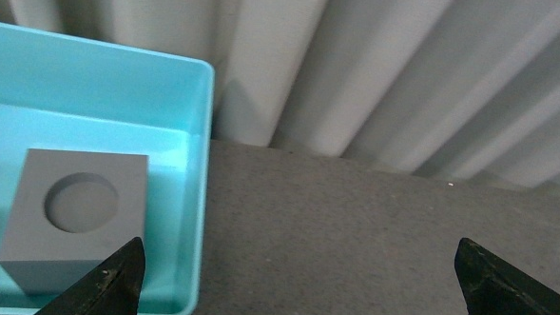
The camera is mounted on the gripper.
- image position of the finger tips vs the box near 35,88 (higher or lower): lower
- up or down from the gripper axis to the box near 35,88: down
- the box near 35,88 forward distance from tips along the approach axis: 28.8cm
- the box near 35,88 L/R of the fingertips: left
